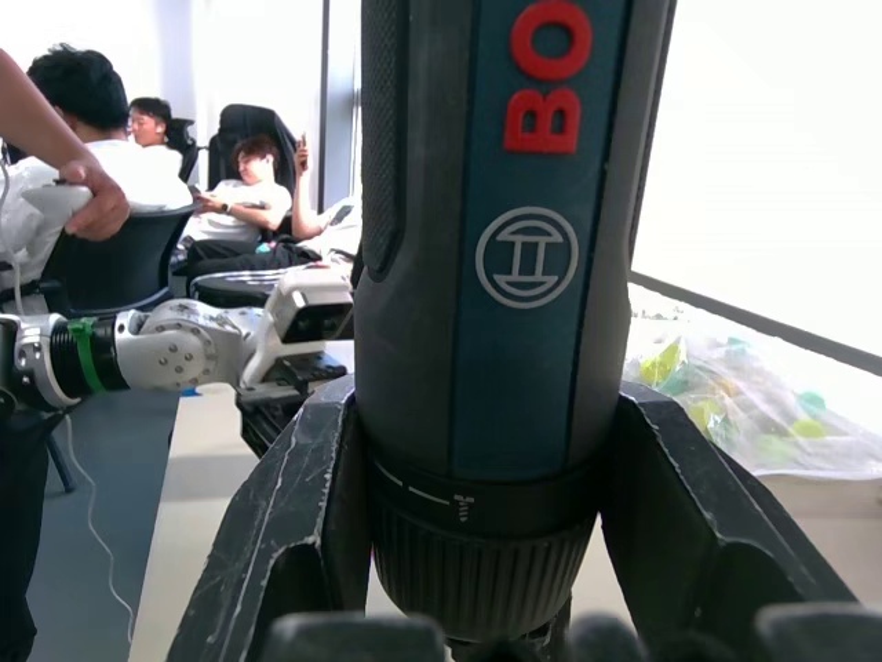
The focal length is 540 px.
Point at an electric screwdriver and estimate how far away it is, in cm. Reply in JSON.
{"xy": [510, 111], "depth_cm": 5.6}
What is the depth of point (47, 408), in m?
0.391
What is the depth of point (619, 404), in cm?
8.1
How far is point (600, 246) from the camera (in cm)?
6.2
